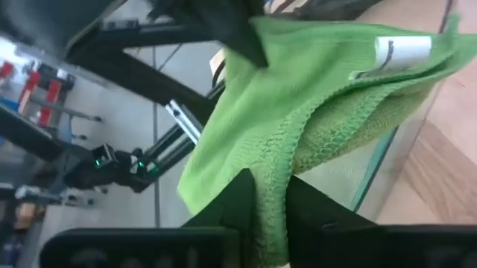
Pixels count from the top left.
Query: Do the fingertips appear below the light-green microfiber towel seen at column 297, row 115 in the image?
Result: yes
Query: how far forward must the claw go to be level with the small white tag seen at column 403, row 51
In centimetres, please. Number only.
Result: 1.2
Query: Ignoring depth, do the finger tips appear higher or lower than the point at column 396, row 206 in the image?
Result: higher
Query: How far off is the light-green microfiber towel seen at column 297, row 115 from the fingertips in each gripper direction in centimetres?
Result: right: 1.2 / up: 3.0 / back: 0.3
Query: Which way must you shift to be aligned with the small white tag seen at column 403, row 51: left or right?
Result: right
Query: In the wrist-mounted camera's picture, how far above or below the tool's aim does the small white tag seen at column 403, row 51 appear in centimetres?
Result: up: 5.3
